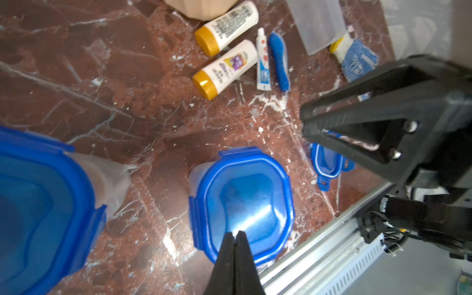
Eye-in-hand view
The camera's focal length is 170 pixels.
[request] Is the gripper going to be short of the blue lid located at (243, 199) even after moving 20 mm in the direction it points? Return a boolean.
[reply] True
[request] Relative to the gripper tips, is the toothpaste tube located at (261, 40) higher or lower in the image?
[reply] Higher
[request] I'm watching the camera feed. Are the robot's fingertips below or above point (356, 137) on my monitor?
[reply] Below
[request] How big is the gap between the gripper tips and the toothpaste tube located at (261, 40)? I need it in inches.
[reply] 12.4
